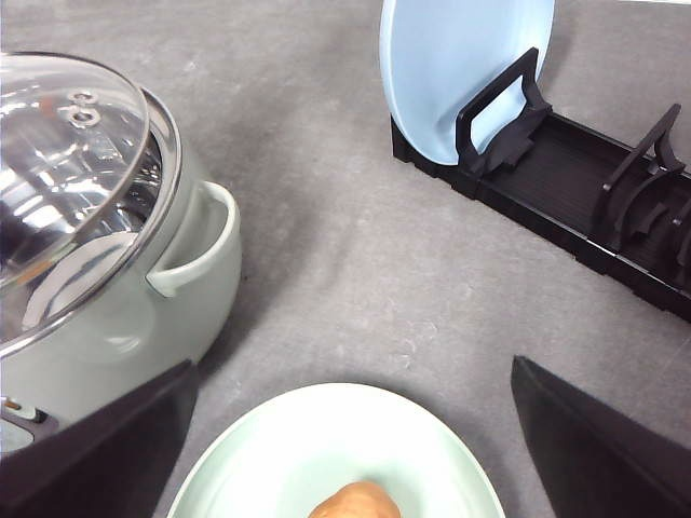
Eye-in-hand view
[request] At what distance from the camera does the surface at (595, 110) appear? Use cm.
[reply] Estimated at 47.0 centimetres.
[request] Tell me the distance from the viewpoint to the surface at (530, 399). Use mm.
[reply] It's 114 millimetres away.
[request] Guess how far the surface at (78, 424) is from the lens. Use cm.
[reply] The surface at (78, 424) sits about 9.1 centimetres away.
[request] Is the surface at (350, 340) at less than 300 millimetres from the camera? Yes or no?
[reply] no
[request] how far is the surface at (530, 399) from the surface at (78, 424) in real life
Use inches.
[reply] About 3.7 inches.
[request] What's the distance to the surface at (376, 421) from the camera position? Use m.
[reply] It's roughly 0.321 metres from the lens.
